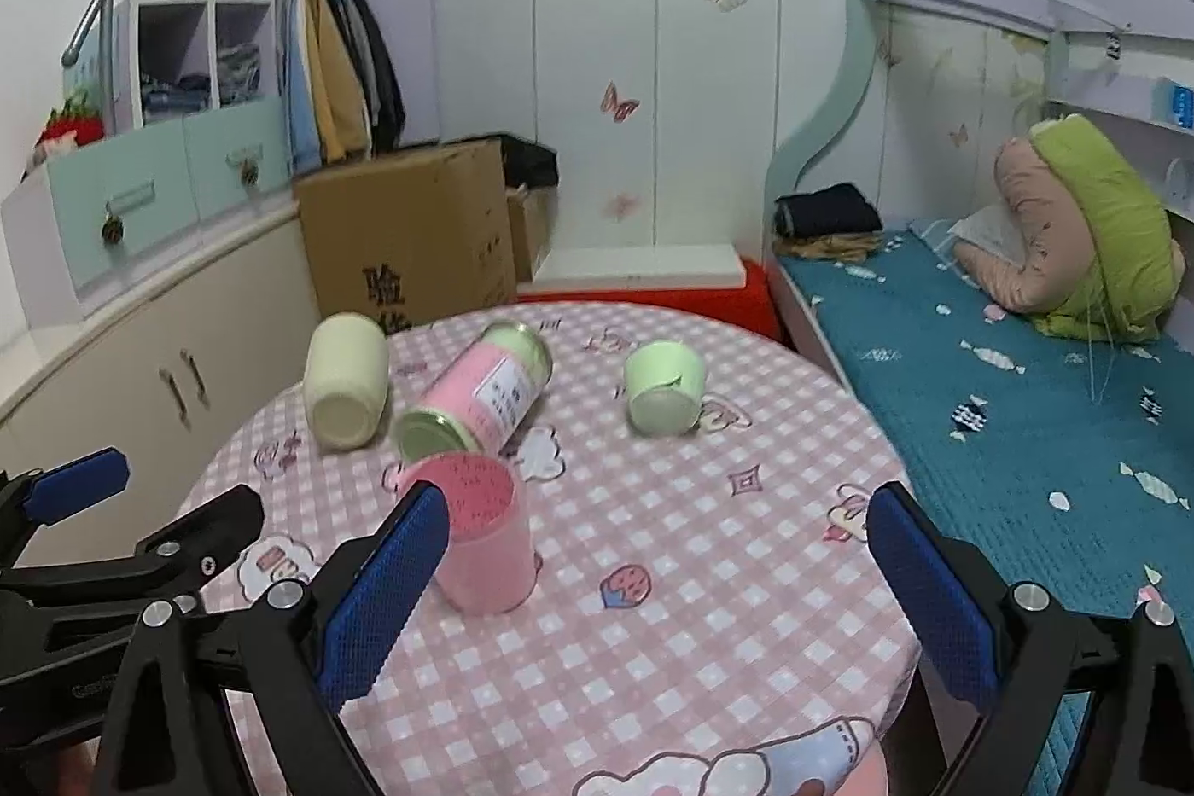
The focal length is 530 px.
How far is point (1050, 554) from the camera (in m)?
0.527
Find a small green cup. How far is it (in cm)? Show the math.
Location: (665, 375)
Endpoints: (665, 340), (665, 435)
Apparent span = 435 - 340 = 95 px
Actual span ≈ 6.8 cm
Distance = focal length × actual span / apparent span = 530 × 6.8 / 95 = 37.9 cm
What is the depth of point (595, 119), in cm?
160.2
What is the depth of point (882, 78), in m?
1.499
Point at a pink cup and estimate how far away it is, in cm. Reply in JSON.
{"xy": [485, 572], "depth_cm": 22.8}
